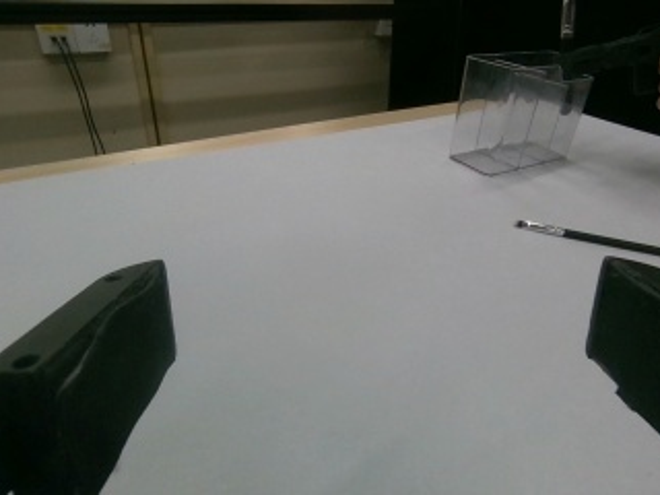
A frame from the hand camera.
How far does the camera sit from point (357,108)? Around 1.89 metres.
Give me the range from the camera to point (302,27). I'd estimate 1.58 metres.
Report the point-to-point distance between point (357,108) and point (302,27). Best guess: 0.42 metres.
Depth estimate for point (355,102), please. About 1.87 metres from the camera.
